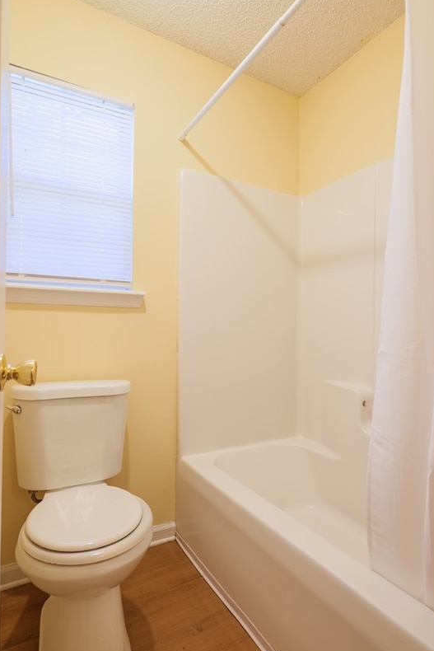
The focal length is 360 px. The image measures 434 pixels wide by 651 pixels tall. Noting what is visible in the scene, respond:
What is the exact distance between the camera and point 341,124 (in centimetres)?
186

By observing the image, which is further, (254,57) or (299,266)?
(299,266)

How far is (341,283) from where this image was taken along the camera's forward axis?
1809 mm

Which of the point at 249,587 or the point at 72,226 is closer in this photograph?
the point at 249,587

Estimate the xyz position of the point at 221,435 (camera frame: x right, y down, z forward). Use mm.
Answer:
(23, 557, 1793)

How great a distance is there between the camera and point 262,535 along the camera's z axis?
1.09 meters

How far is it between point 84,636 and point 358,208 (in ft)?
6.33

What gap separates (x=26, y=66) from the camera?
1.48 m

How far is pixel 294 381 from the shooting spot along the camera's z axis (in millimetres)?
2033

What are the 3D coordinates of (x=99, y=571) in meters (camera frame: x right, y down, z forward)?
(-0.31, 0.64, 0.93)

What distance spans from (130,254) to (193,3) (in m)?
1.09

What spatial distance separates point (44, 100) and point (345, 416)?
1926 millimetres

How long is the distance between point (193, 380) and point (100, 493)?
66cm

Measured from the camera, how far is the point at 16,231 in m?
1.47

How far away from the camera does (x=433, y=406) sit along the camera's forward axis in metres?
0.75

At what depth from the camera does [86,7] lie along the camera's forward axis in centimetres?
158

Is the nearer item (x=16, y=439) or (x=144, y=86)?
(x=16, y=439)

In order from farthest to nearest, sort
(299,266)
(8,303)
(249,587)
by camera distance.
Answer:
(299,266), (8,303), (249,587)

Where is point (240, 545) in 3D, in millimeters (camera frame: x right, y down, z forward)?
(83, 756, 1208)

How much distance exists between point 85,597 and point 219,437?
906mm

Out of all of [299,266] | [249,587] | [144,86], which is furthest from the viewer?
[299,266]

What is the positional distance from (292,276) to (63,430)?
1401mm

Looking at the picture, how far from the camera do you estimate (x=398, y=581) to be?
0.82 m
